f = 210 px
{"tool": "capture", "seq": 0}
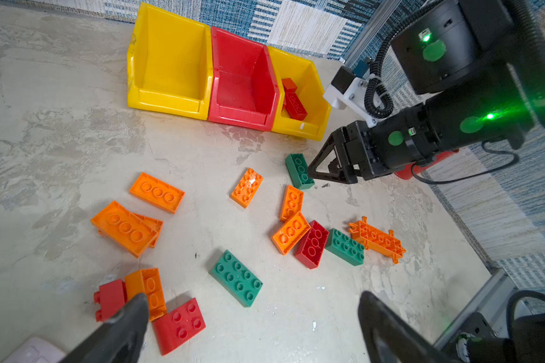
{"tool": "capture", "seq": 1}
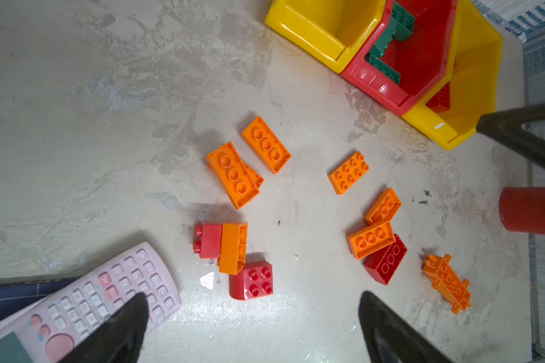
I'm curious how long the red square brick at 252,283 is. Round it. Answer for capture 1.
5cm
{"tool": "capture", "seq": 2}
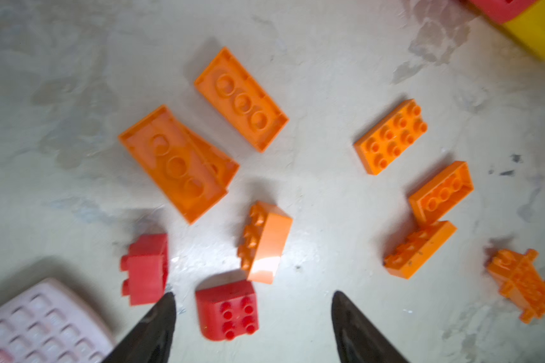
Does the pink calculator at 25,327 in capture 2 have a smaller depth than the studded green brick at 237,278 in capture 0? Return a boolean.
true
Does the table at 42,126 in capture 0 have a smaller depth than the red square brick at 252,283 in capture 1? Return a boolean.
false
